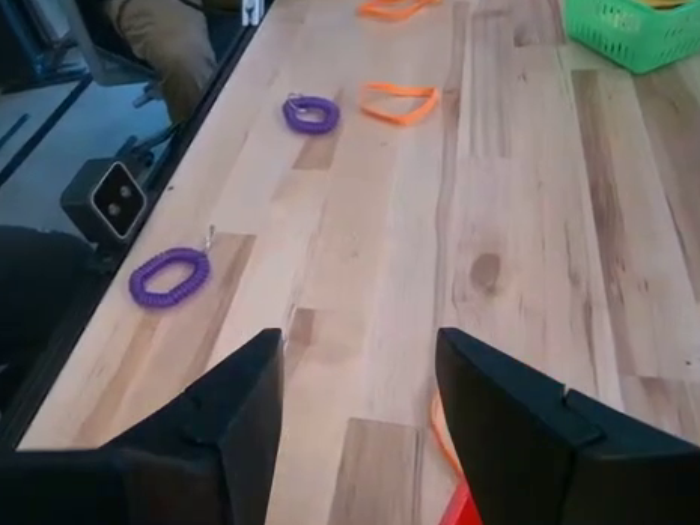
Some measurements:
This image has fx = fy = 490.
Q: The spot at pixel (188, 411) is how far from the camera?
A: The depth is 0.07 m.
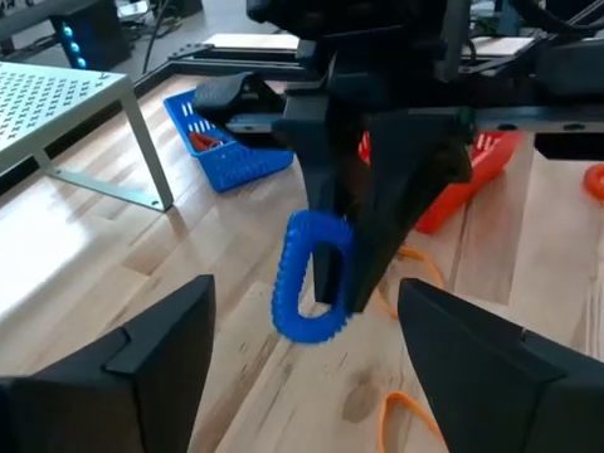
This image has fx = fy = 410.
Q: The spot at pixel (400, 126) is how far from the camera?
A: The depth is 0.15 m.
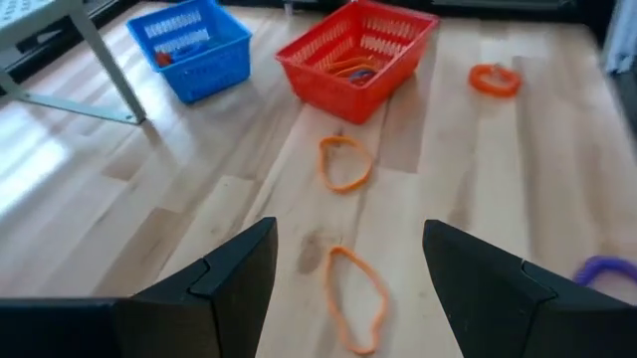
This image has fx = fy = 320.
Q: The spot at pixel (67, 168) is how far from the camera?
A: The depth is 0.33 m.
